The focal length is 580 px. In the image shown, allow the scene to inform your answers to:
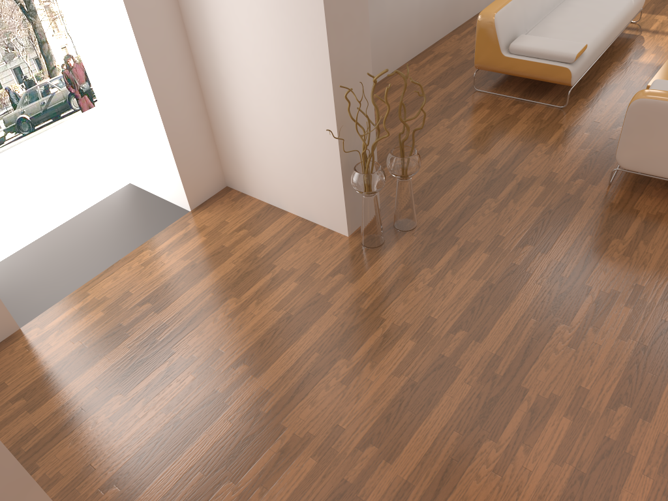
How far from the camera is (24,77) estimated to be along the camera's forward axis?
4910 mm

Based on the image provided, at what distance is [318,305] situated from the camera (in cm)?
322

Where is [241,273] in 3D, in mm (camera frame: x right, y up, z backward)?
(-561, -140, -3491)

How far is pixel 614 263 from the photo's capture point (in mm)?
3247

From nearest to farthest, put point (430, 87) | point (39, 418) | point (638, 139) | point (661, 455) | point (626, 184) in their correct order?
point (661, 455)
point (39, 418)
point (638, 139)
point (626, 184)
point (430, 87)

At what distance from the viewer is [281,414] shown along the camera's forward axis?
8.89ft

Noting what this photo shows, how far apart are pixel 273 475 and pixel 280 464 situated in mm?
58

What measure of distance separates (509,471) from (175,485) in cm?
142

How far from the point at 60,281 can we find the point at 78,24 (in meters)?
1.81

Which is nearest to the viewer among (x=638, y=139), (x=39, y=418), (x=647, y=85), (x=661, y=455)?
(x=661, y=455)

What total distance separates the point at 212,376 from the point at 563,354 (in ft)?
5.71

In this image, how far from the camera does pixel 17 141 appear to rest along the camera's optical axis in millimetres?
5049

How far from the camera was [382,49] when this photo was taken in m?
5.19

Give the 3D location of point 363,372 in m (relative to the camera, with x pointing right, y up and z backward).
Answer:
(0.14, -0.60, -2.85)

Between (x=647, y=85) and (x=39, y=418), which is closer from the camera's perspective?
(x=39, y=418)

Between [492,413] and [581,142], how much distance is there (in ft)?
8.11

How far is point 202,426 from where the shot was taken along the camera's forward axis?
8.87 feet

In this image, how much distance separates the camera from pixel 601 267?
3.23 meters

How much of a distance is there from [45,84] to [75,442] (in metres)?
3.59

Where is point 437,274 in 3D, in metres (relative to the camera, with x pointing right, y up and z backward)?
(0.59, -0.14, -3.32)

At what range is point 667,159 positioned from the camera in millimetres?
3442

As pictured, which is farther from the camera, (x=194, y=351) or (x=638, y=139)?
(x=638, y=139)

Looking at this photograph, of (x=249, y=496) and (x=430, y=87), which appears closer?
(x=249, y=496)
